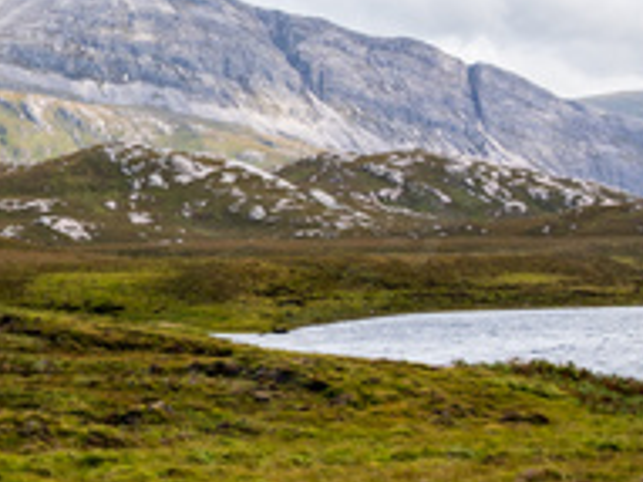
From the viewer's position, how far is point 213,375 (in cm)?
7016

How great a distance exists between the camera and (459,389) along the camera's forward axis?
69.3m

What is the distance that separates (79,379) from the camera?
218 ft

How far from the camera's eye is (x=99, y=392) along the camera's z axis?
6179 cm

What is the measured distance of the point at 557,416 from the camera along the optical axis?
63.7 metres

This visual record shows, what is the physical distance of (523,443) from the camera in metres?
50.2

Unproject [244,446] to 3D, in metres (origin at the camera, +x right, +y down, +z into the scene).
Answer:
(-2.79, 6.79, 47.02)

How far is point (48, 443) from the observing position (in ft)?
153

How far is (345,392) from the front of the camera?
64.4 metres

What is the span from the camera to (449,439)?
50.9 m
